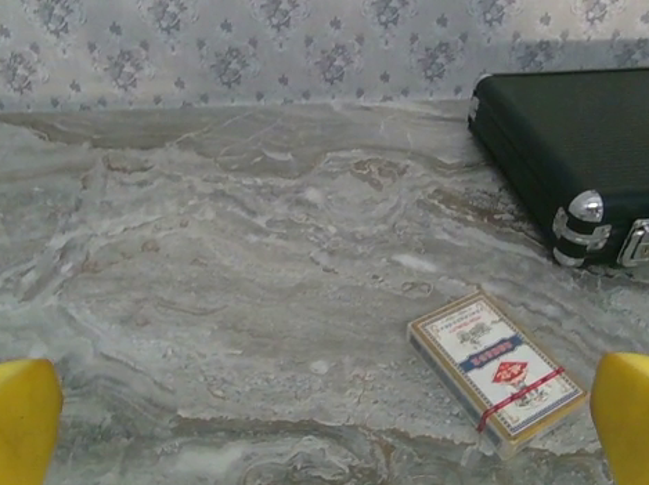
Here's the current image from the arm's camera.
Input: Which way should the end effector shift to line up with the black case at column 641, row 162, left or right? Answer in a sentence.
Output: Relative to my fingers, the black case is on my right.
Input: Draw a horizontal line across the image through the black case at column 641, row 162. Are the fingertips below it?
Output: Yes.
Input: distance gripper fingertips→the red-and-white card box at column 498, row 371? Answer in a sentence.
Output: The gap between the jaw tips and the red-and-white card box is about 24.8 centimeters.
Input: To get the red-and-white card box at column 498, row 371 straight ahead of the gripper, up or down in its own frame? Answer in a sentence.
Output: For pointing at the red-and-white card box at column 498, row 371, the required vertical shift in the gripper's frame is down.
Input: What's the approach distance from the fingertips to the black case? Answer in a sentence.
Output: Looking down the gripper's axis, the fingertips are behind the black case by 29.5 centimeters.
